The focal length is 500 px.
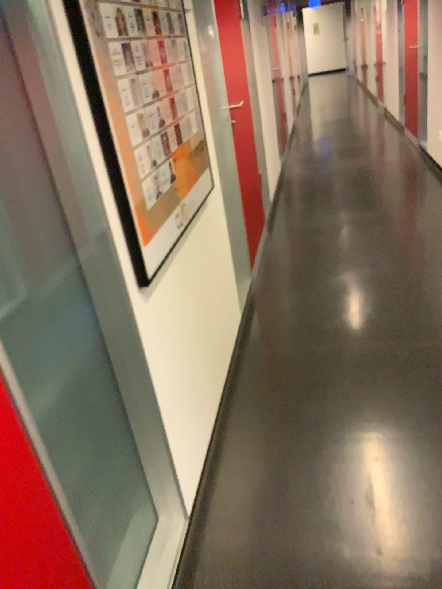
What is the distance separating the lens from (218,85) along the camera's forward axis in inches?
96.6

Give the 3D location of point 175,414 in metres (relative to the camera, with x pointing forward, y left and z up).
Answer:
(1.52, 0.14, -0.39)

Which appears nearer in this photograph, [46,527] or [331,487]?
[46,527]

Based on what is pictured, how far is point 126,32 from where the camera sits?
47.3 inches

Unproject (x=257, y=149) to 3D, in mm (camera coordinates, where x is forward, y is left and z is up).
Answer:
(4047, -309, 1130)

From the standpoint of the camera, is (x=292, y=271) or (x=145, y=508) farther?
(x=292, y=271)

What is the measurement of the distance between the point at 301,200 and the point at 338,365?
258cm

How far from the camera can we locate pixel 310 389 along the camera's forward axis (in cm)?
211

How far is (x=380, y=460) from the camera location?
5.58 ft

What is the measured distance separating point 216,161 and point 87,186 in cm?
135

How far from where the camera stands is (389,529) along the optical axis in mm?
1463

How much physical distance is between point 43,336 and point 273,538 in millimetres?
971

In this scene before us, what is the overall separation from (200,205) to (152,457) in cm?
94

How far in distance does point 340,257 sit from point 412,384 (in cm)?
139

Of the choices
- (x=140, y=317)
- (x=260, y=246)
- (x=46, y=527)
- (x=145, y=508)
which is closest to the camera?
(x=46, y=527)

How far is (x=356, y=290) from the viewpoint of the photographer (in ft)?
9.30

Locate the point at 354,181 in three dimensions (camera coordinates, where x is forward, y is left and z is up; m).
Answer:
(4.81, -1.31, 1.03)

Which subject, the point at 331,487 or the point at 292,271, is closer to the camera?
the point at 331,487

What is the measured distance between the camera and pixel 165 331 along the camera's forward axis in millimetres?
1479

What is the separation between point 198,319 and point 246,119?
1786mm

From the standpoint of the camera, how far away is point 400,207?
4.04 m

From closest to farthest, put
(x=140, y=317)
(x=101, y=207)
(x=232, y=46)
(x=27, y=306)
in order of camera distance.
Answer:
(x=27, y=306) < (x=101, y=207) < (x=140, y=317) < (x=232, y=46)

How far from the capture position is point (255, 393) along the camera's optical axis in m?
2.14
